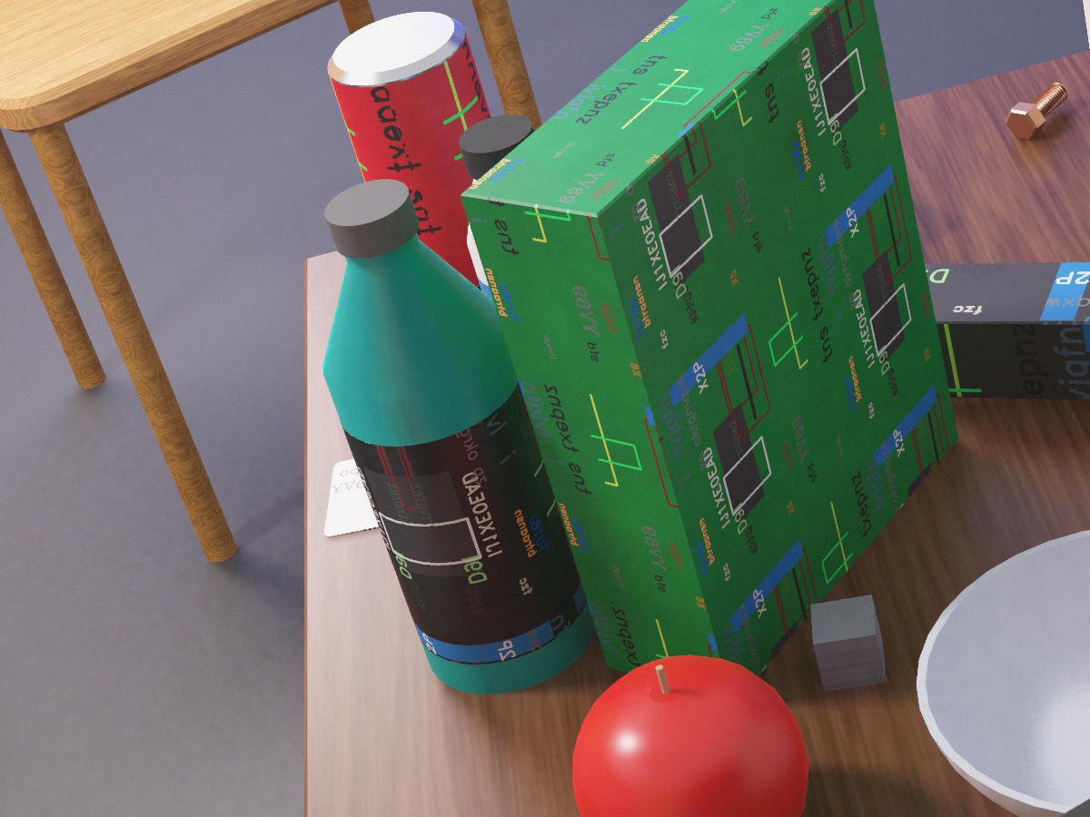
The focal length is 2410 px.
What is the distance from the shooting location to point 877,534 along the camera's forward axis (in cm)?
92.0

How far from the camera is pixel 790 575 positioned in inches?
34.49

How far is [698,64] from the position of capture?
32.16 inches

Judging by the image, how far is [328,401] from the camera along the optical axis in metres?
1.101

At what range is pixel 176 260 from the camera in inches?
101.25

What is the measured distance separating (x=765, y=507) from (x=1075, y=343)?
0.551ft

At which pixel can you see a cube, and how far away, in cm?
(847, 643), 84.3 cm

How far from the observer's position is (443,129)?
3.608ft

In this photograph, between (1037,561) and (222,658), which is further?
(222,658)

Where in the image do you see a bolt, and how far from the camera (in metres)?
[1035,113], 1.127 metres

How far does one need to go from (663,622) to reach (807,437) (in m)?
0.085

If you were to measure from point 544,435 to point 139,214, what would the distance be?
1.919 metres

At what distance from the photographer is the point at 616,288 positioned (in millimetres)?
764

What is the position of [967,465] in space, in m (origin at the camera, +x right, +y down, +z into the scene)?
(0.165, 0.022, 0.943)

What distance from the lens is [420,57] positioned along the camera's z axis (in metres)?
1.086

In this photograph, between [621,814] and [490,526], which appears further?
[490,526]

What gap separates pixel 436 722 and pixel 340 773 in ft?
0.133

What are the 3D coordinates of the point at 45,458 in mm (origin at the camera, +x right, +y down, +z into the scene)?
(-477, 48, 2305)

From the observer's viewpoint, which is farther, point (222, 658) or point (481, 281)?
point (222, 658)
